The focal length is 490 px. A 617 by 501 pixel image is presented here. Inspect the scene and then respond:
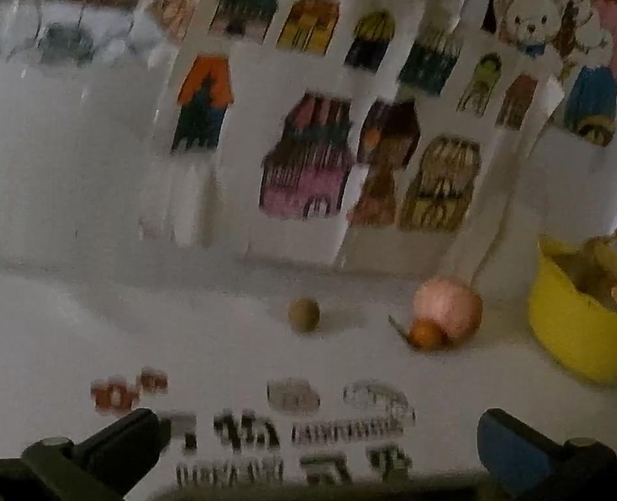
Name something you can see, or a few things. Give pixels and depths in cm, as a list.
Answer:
- yellow bowl (586, 332): 43.7 cm
- small orange fruit (425, 334): 43.8 cm
- small brown round fruit (304, 314): 41.7 cm
- pink peach (448, 306): 44.3 cm

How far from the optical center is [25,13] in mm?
285

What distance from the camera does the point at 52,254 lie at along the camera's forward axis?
1.253 feet

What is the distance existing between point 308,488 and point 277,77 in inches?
11.76

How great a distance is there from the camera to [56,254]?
0.383m

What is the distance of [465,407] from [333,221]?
0.202 meters

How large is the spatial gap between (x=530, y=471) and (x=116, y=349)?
0.996 ft

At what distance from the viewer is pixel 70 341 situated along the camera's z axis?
12.73 inches

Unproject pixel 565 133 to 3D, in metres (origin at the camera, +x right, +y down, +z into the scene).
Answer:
(0.291, -0.139, 0.496)

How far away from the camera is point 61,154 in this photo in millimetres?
349

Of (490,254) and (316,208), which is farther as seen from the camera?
(490,254)

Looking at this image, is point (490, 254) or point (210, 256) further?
point (490, 254)

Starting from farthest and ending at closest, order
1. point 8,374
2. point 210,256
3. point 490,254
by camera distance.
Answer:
1. point 490,254
2. point 210,256
3. point 8,374

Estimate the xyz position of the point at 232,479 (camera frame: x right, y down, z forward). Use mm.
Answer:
(-45, 133, 263)

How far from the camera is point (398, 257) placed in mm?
494

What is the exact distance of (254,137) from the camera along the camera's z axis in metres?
0.394

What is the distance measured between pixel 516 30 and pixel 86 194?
42.1 centimetres

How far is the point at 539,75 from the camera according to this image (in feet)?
1.450
